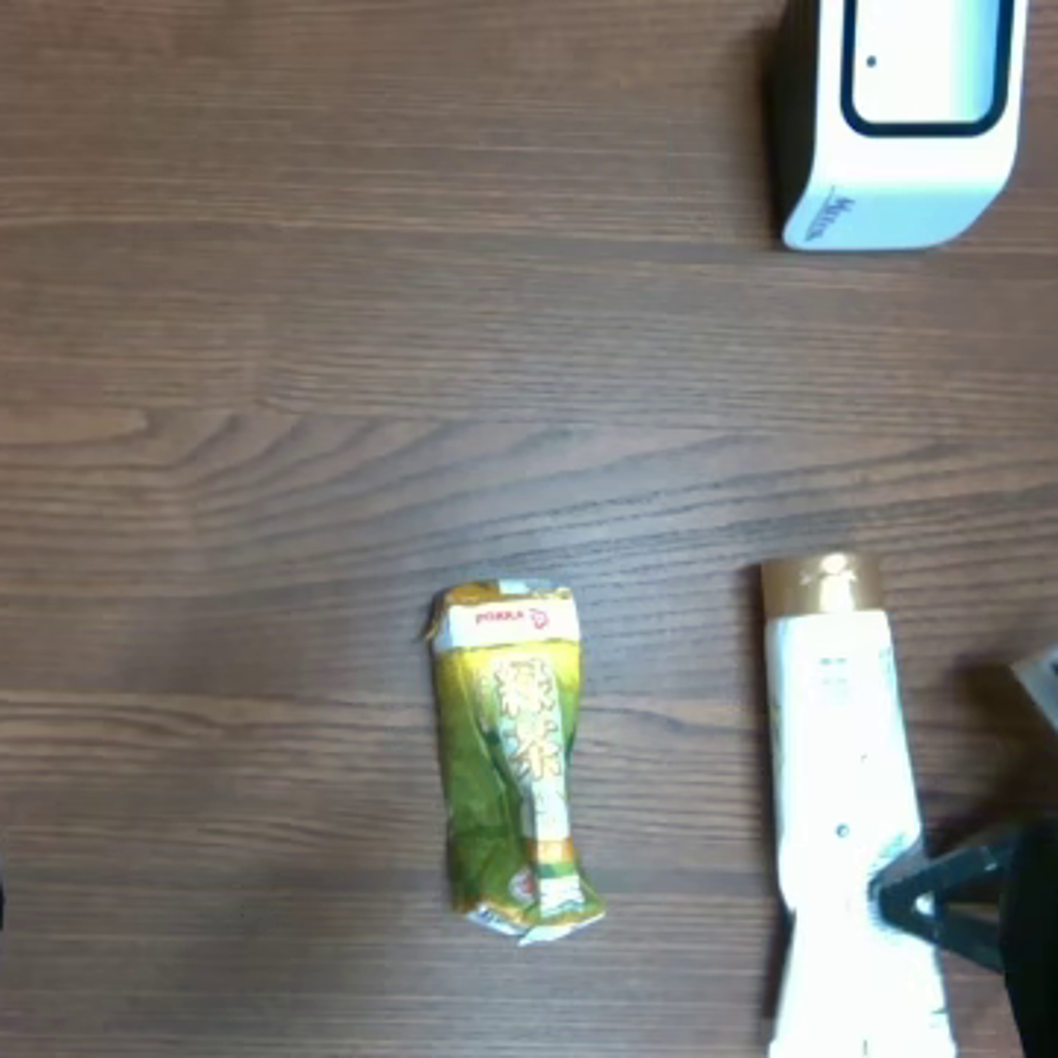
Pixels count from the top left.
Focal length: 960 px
**Could you tell me how long the green packet is in the real world?
A) 97 mm B) 136 mm**
B

